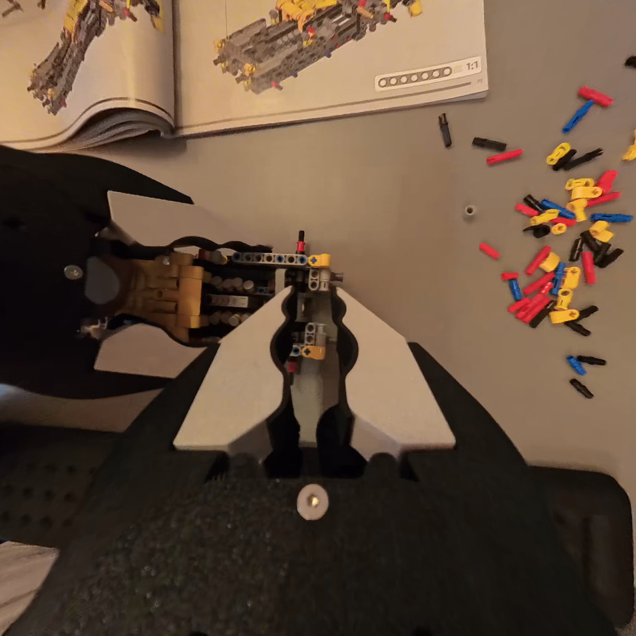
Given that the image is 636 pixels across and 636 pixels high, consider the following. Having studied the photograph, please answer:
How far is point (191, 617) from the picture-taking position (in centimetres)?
3.8

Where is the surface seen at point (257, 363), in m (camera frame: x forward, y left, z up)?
(0.086, 0.020, -0.015)

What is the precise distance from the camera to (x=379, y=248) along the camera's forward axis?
219mm

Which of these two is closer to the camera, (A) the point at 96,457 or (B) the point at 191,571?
(B) the point at 191,571

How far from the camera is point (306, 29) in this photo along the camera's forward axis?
22.3cm

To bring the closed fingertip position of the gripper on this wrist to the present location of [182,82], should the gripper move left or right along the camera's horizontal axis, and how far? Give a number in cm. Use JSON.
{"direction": "left", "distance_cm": 11.9}

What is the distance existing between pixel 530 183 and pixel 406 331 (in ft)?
0.476

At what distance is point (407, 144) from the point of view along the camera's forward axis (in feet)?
0.707

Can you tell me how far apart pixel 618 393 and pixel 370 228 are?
0.723 feet

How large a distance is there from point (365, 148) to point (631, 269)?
218mm

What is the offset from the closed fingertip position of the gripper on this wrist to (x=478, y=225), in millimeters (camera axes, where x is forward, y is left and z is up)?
(56, -126, 57)

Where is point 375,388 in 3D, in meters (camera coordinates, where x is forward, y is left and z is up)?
(0.078, -0.017, -0.020)

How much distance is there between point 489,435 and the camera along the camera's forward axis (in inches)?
2.56

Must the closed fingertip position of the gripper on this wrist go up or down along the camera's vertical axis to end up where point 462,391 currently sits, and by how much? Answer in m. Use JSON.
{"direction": "down", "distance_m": 0.036}

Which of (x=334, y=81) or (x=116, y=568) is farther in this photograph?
(x=334, y=81)

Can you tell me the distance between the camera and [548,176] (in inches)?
7.93

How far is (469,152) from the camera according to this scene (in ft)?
0.686

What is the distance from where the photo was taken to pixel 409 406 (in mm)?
72

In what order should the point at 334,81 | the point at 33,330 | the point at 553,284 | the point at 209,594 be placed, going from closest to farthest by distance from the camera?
1. the point at 209,594
2. the point at 33,330
3. the point at 553,284
4. the point at 334,81

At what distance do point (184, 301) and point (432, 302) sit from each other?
18.3 centimetres

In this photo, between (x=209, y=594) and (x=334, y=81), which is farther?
(x=334, y=81)

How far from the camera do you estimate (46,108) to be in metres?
0.254

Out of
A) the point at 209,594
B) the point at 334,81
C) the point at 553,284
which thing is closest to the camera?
the point at 209,594

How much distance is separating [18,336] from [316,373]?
0.567 feet

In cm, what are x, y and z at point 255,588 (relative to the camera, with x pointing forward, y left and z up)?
(4.0, 0.9, -4.0)

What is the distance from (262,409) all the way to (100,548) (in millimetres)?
38

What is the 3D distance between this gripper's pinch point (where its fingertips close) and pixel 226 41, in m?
0.248
